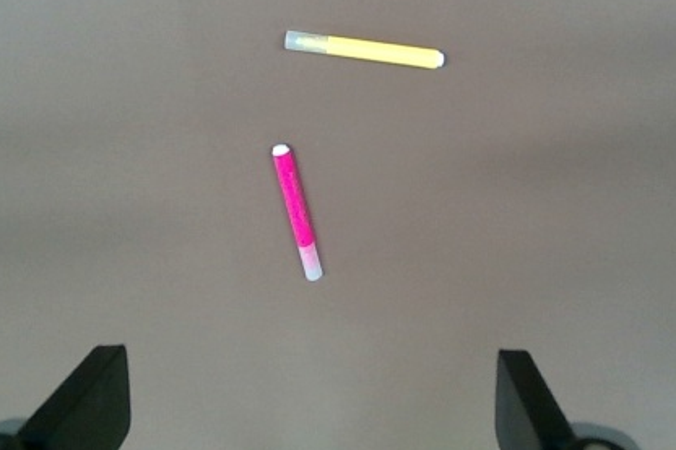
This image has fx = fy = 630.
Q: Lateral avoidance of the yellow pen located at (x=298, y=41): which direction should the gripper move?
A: Right.
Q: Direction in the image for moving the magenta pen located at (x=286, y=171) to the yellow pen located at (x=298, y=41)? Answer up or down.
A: Up.
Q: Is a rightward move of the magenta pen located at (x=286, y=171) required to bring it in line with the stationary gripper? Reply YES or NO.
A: YES.
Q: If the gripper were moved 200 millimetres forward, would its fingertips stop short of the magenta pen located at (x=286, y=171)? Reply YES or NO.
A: YES.
